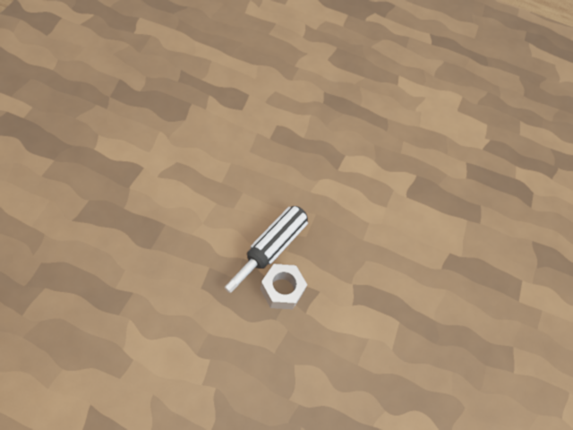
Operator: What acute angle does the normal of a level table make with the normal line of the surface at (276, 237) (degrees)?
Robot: 8
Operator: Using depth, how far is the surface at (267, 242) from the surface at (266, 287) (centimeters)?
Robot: 4.6
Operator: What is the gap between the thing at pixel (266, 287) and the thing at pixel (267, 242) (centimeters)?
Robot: 0.5
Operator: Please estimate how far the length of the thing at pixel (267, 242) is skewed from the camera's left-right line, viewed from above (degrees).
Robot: 51
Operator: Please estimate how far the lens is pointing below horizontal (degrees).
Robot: 60
